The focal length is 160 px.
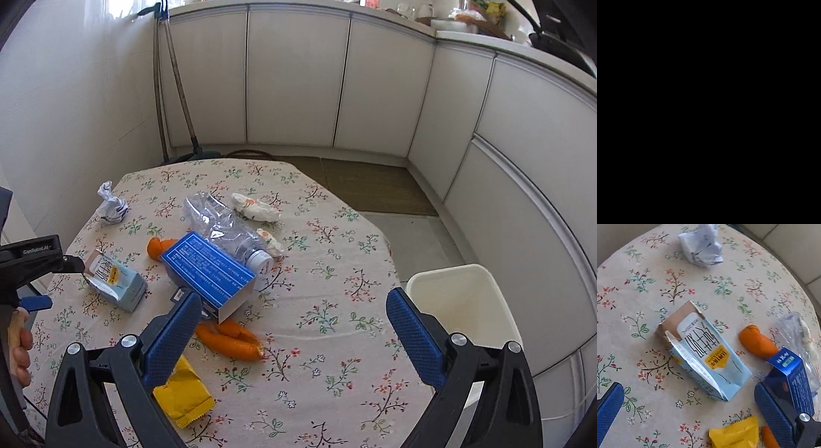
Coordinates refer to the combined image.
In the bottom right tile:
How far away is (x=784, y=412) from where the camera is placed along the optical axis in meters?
0.073

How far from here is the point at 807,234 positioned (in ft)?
1.994

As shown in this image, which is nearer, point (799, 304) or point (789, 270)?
point (799, 304)

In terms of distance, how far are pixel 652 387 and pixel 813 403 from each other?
9.99 inches

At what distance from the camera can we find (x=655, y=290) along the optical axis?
0.656ft

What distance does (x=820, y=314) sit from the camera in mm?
976

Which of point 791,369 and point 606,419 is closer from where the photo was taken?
point 606,419

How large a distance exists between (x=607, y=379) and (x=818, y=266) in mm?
1064

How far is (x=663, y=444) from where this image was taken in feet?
0.496

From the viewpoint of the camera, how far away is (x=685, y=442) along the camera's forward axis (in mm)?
164

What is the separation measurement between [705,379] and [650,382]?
63 mm

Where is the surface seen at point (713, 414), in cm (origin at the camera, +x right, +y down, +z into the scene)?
(0.8, 10.1, 19.1)

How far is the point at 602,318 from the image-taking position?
159 millimetres

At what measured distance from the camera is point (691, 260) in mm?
231

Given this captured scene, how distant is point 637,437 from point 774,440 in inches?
8.05

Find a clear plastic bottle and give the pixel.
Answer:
(796, 336)

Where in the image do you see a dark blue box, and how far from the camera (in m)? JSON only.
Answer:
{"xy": [791, 378], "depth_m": 0.196}

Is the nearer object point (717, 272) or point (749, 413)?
point (749, 413)

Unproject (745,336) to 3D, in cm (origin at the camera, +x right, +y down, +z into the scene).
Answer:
(5.3, 0.0, 23.5)

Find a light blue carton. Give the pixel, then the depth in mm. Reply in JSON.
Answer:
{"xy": [705, 357], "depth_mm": 183}
